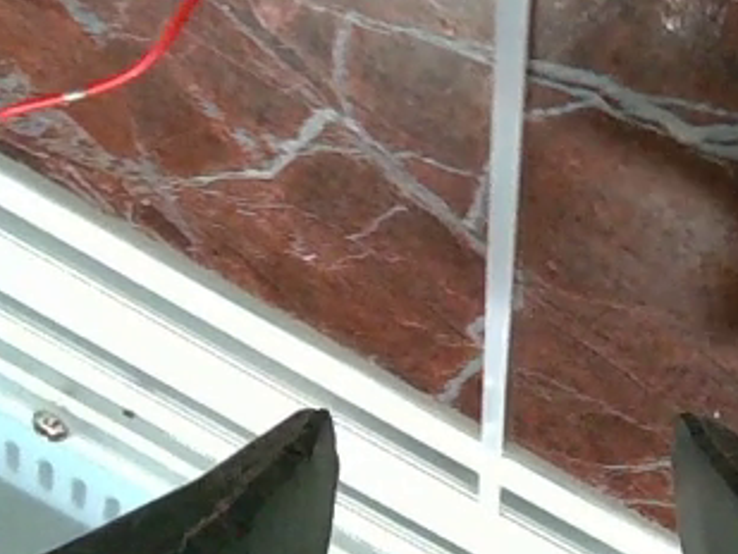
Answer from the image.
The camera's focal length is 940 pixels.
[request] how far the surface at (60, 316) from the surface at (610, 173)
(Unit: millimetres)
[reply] approx 144 mm
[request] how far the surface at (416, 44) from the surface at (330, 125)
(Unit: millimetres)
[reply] approx 24 mm
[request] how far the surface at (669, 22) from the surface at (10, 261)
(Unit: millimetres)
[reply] approx 163 mm
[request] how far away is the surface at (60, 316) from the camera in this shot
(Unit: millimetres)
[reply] 234 mm.
